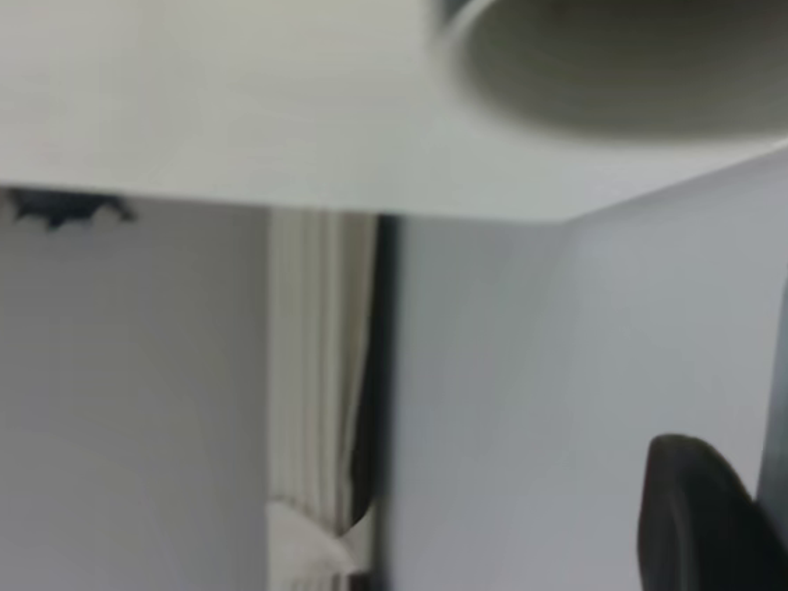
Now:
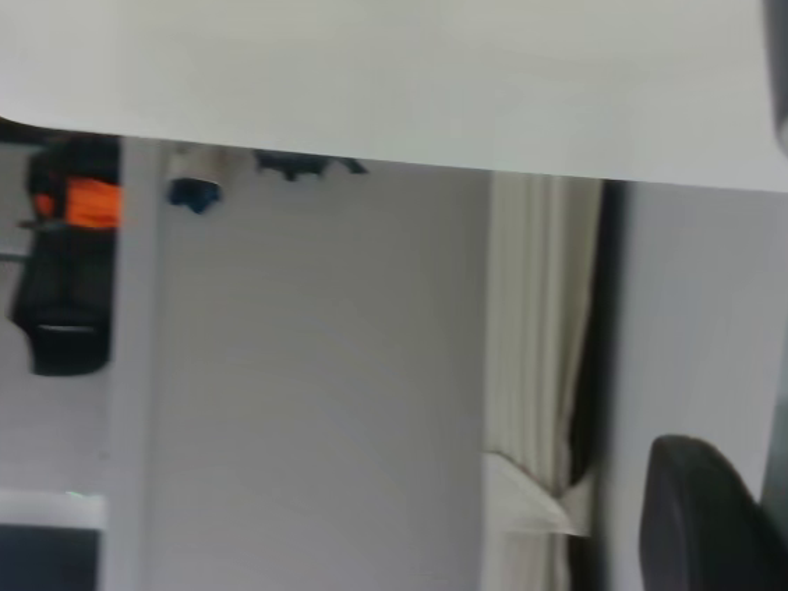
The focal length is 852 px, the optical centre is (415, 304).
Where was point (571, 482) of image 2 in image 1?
[352, 523]
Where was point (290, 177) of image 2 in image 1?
[55, 224]
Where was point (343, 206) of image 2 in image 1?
[114, 254]
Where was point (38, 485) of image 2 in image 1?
out of view
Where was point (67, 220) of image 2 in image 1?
out of view
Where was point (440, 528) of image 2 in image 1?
[222, 585]
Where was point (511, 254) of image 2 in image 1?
[290, 299]
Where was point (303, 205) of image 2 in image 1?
[68, 253]
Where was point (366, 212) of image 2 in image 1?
[138, 260]
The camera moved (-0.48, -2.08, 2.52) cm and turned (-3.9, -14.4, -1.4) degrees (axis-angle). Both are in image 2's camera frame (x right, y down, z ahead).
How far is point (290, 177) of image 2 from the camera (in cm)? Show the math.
Match in image 1: (55, 224)
Lens distortion: small
With the camera's turn undone = (55, 224) rotated by (3.9, 14.4, 1.4) degrees = (288, 167)
Shift in y = 167 − 177 = -10 px
Pixels from centre = 167 − 304 = -137 px
Depth = (focal length × move down − pixels from centre × move ahead) ÷ shift = (852 × (-2.08) − (-137) × 2.52) ÷ (-10) = (-1772.16 − (-345.24)) ÷ (-10) = -1426.92 ÷ (-10) = 142.7 cm
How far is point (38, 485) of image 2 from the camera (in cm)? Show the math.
Match in image 1: out of view, so can't triangulate
Depth by eye ≈ 432.5 cm
